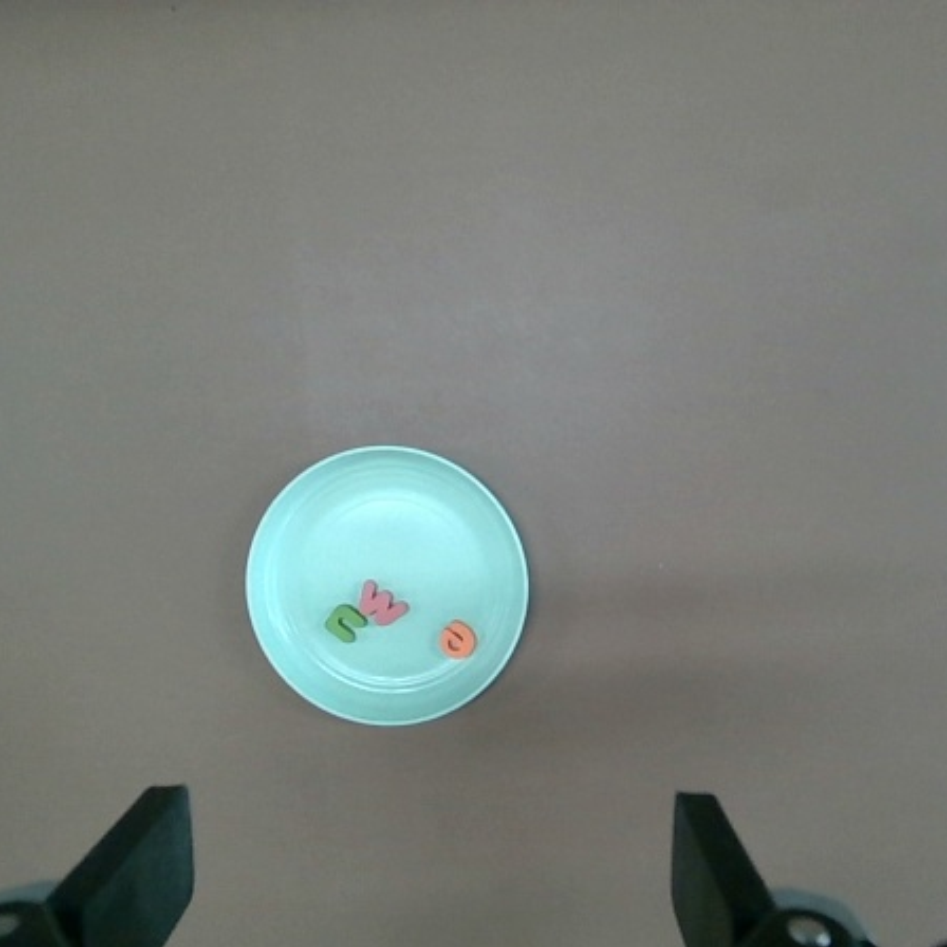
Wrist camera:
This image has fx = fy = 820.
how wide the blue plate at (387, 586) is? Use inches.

~8in

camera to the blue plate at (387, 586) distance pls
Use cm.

~59cm

